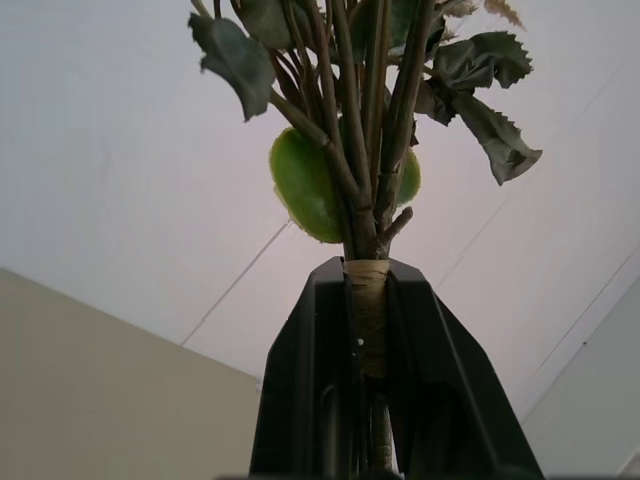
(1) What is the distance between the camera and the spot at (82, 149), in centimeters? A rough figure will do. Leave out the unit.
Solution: 41
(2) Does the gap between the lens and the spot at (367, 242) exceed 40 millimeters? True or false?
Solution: true
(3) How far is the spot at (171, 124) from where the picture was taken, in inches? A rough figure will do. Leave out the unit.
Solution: 18
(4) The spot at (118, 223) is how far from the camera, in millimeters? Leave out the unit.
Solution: 464
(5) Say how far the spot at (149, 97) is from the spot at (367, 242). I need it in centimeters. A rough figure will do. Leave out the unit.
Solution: 42
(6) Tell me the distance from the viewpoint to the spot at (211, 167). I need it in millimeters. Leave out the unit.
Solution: 493
